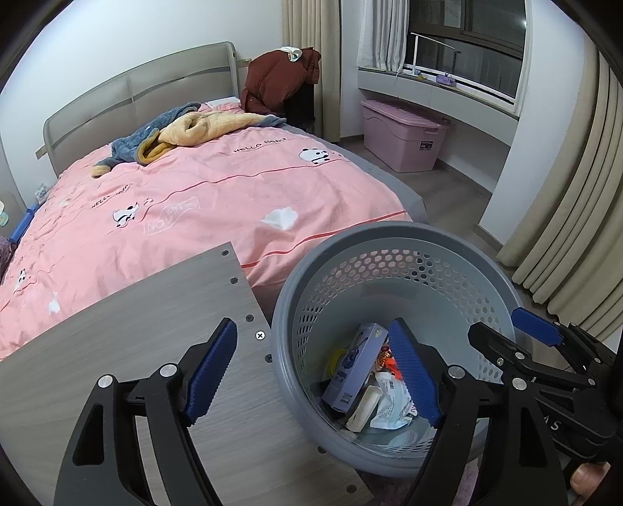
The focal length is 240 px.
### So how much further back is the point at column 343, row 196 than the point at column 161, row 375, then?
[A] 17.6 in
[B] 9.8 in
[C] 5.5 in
A

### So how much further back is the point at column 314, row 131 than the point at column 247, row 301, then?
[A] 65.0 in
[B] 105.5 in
A

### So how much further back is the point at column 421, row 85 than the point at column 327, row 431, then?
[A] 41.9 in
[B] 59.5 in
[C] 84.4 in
A

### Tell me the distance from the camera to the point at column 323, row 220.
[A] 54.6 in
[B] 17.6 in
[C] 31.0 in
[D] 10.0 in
B

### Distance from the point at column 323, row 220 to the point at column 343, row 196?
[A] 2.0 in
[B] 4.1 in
B

